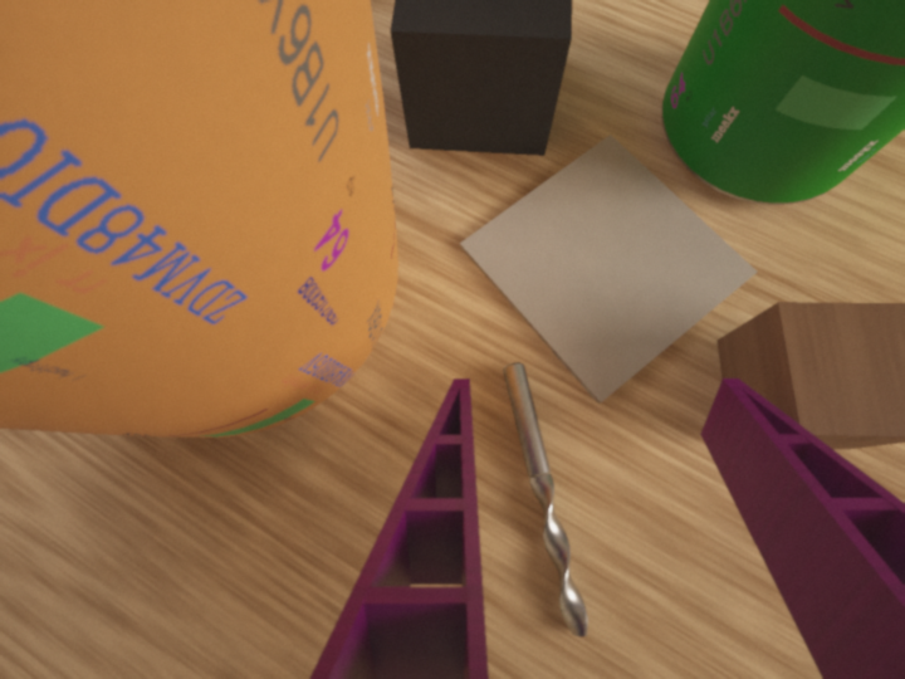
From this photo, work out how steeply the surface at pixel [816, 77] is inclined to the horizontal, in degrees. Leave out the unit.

90

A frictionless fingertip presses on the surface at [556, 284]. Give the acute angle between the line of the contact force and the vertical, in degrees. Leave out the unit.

0

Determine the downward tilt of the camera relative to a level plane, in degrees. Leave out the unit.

73

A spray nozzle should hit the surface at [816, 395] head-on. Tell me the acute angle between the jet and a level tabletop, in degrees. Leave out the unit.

90

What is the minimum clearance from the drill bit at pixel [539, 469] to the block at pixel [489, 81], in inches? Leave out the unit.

2.4

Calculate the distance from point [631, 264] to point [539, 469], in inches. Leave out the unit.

2.2

